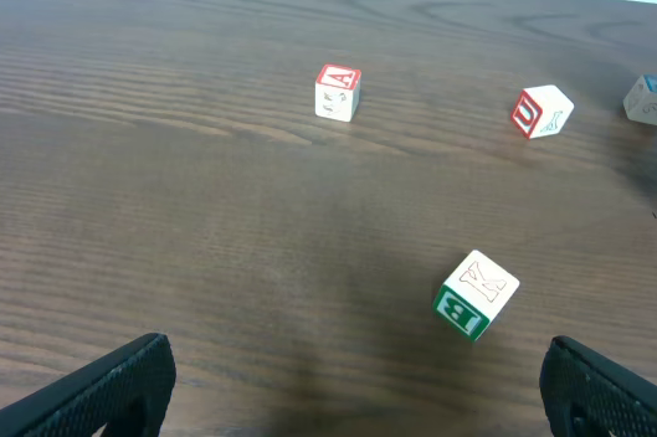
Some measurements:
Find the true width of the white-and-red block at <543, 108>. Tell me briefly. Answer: Best guess: 42 millimetres.
